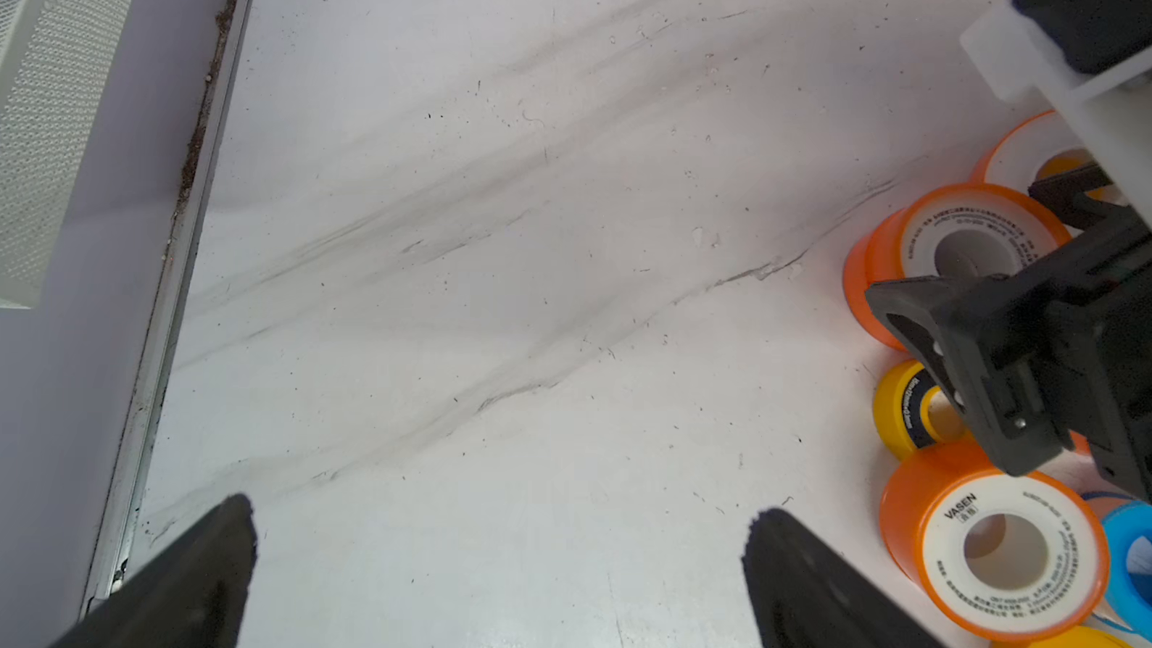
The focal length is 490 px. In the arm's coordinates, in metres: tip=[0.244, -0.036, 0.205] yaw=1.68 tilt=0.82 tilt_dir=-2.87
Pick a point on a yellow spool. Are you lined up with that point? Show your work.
Yellow spool: at (916, 418)
Going straight down, the gripper lands at: (575, 475)
Error right in the image ≈ 0.168 m
Error up in the image ≈ 0.026 m
Image right, in the arm's axes = (cos(yaw), sin(yaw)) = (cos(1.68), sin(1.68)) = (-0.109, 0.994)
Image up, in the arm's axes = (-sin(yaw), cos(yaw)) = (-0.994, -0.109)
Move = error right × image right + error up × image up = 0.168 × (-0.109, 0.994) + 0.026 × (-0.994, -0.109) = (-0.044, 0.164) m
Target = tip + move = (0.244, -0.036) + (-0.044, 0.164) = (0.200, 0.128) m
Distance to move = √((-0.044)² + 0.164²) = 0.170 m
Lined up (within 0.02 m)? 0.170 ≥ 0.02, so no
